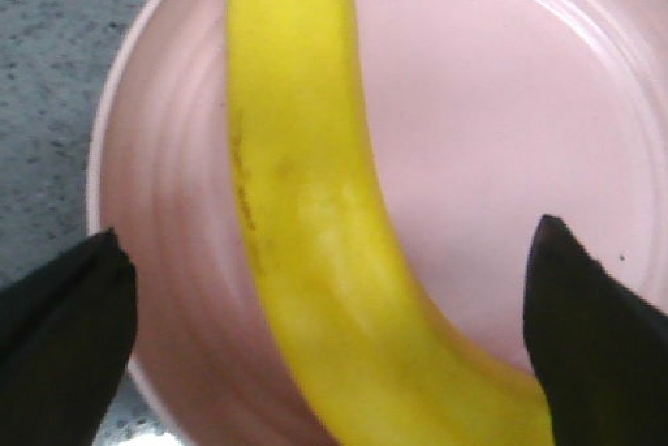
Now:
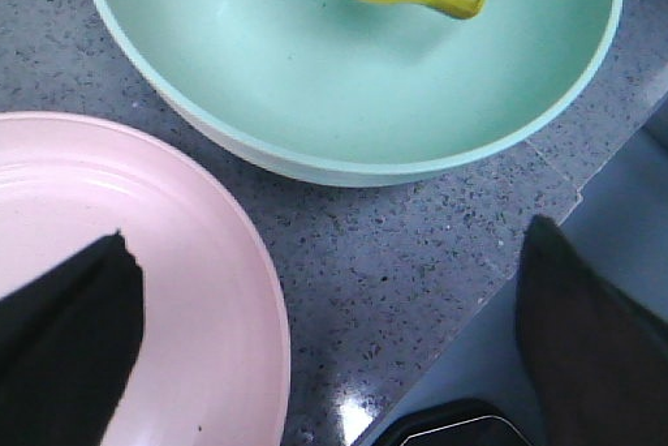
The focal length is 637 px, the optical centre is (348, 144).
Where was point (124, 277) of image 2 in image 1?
on the gripper
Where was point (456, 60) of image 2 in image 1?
out of view
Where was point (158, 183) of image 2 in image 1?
[656, 49]
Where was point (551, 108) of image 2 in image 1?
out of view
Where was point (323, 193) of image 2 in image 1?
out of view
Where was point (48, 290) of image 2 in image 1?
on the gripper
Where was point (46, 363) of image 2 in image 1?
on the gripper
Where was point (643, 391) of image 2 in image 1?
on the gripper
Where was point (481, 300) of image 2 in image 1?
out of view
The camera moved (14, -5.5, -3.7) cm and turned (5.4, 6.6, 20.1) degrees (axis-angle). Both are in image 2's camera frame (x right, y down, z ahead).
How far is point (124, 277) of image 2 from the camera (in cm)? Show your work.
Match in image 1: it moves with the camera, so can't triangulate
Depth ≈ 10.3 cm
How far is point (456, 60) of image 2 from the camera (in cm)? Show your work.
Match in image 1: out of view, so can't triangulate
Depth ≈ 28.5 cm
